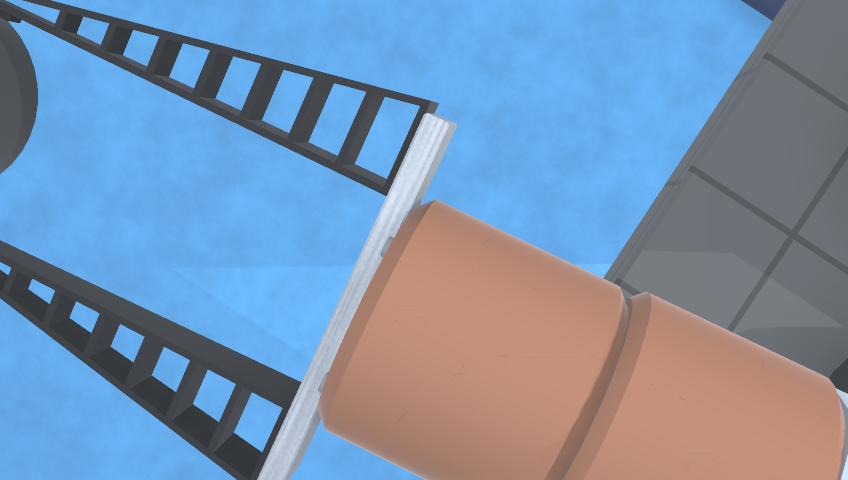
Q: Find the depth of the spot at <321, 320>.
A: 1.35 meters
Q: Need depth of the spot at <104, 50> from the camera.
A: 0.23 meters
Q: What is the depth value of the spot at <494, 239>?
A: 0.22 meters
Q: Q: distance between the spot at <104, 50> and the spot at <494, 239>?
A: 0.10 meters
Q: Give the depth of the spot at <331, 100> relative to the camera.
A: 1.34 meters
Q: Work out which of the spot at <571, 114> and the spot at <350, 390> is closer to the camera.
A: The spot at <350, 390>
